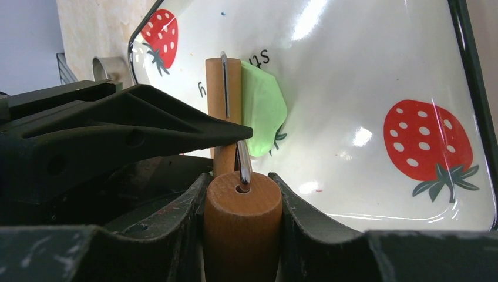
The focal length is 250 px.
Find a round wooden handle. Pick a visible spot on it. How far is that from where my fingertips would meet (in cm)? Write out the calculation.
Where the fingertips would meet: at (242, 177), depth ≈ 14.9 cm
Round wooden handle: at (242, 214), depth ≈ 8.7 cm
Ahead = object depth − fingertip depth = 8.7 − 14.9 = -6.2 cm
Right of the fingertips ≈ 0.2 cm
Down from the fingertips ≈ 0.4 cm
Distance = √(ahead² + right² + down²) = √((-6.2)² + 0.2² + 0.4²) = 6.2 cm
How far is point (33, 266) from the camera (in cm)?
3.1
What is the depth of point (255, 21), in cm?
20.8
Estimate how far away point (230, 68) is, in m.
0.20
